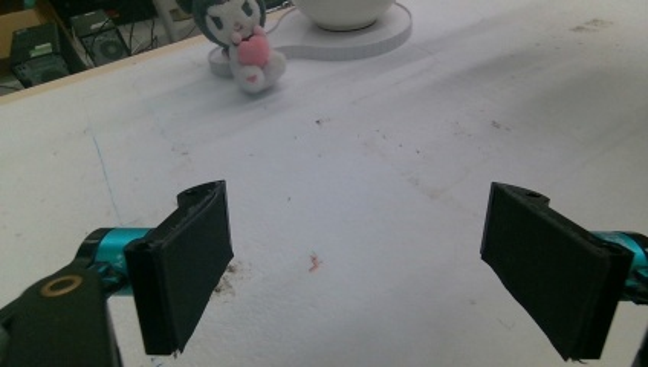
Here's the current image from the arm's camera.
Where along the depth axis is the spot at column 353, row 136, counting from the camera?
Estimated at 0.273 metres.

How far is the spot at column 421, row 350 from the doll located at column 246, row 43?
Roughly 0.271 metres in a straight line.

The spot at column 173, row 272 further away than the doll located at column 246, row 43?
no

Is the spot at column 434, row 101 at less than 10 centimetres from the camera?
no

